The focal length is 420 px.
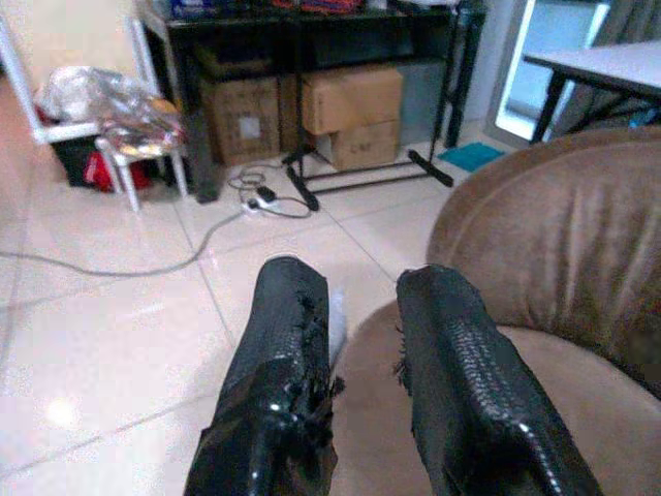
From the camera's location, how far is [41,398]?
1.002m

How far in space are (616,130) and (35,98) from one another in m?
1.980

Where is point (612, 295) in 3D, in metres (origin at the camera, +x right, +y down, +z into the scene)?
(0.422, 0.073, 0.633)

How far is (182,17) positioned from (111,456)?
1346 mm

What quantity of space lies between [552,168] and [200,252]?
114.0 centimetres

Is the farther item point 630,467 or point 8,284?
point 8,284

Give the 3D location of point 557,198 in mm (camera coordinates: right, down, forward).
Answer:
(337, -72, 631)

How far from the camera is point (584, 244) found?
63.3cm

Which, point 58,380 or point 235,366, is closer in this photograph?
point 235,366

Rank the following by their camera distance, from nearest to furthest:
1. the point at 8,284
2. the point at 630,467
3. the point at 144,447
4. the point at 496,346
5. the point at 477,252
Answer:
the point at 496,346 < the point at 630,467 < the point at 477,252 < the point at 144,447 < the point at 8,284

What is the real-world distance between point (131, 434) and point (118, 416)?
2.46 inches

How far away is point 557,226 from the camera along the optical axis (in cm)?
63.8

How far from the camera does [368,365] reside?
633 mm

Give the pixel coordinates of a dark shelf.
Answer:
(309, 26)

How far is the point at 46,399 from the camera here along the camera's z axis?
0.999m

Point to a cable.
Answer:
(155, 272)

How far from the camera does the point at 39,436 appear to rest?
931 mm

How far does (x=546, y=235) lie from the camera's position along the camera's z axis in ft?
2.110

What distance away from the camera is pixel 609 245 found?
24.43 inches
